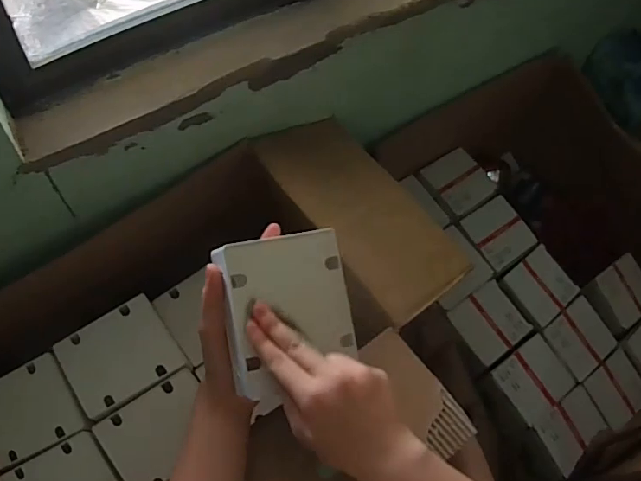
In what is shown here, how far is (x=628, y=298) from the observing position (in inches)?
35.10

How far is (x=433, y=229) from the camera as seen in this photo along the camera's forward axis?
2.069 feet

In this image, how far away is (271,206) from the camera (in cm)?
59.4

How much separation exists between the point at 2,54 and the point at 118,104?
0.136m

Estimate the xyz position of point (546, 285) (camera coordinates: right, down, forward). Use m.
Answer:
(0.408, 0.088, 0.895)

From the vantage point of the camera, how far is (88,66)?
53.7 cm

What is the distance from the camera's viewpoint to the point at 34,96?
50.1 cm

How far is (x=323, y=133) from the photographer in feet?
2.165

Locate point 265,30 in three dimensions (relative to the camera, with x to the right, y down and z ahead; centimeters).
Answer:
(-5.9, -24.4, 58.6)

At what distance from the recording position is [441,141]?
3.192 feet

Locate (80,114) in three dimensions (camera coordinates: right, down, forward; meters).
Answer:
(-0.245, -0.128, 0.499)

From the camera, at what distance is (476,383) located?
810 millimetres

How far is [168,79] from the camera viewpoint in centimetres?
53.1
